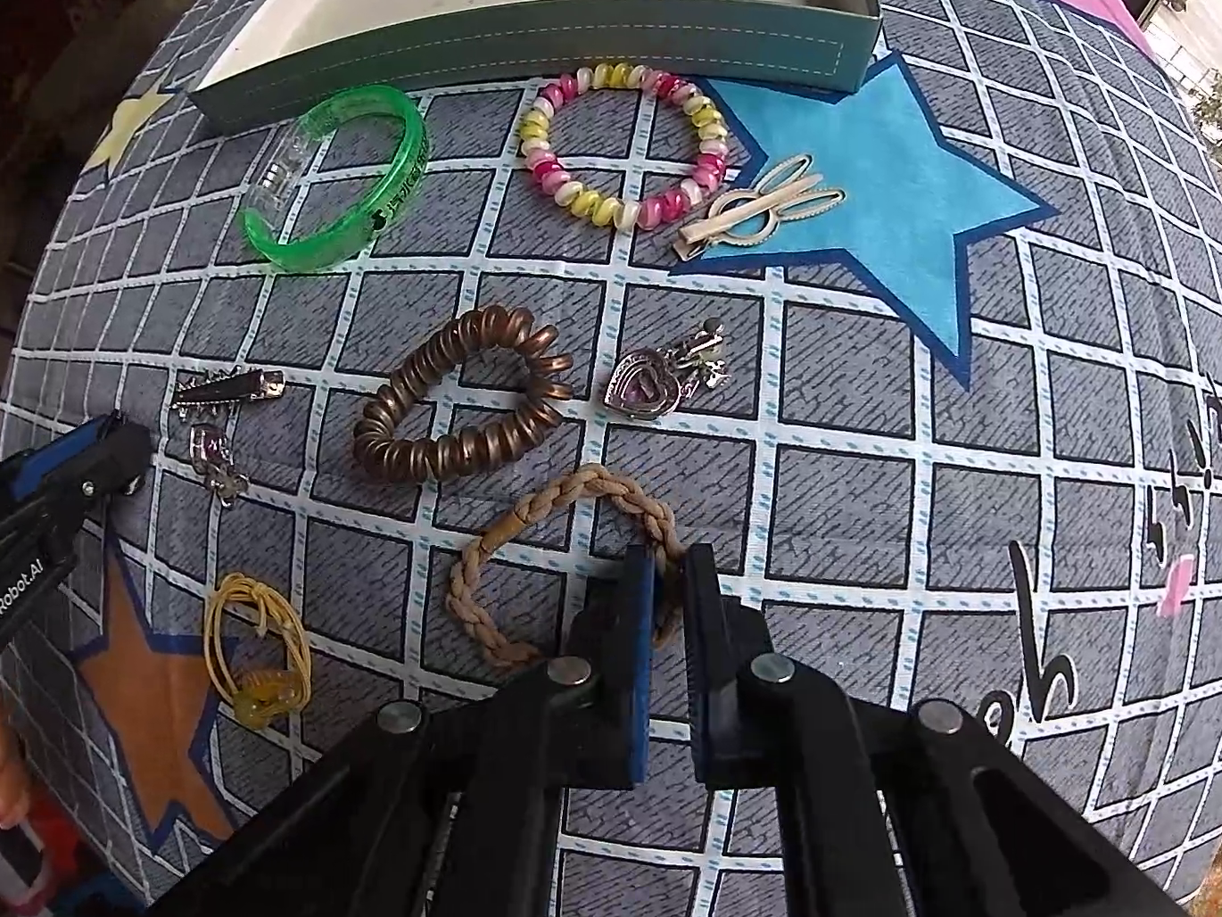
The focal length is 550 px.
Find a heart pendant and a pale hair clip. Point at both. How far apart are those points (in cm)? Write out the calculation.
Heart pendant: pixel (640, 390), depth ≈ 13.6 cm
Pale hair clip: pixel (784, 193), depth ≈ 14.9 cm
Offset in the image plane ≈ 7.2 cm
Depth offset = 14.9 - 13.6 = 1.3 cm
Total distance = √(offset in the image plane² + depth offset²) = √(7.2² + 1.3²) = 7.3 cm
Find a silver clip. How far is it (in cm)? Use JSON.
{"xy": [210, 450], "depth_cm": 13.8}
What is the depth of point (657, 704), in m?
0.123
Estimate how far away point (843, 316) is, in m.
0.141
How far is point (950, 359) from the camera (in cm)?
13.8
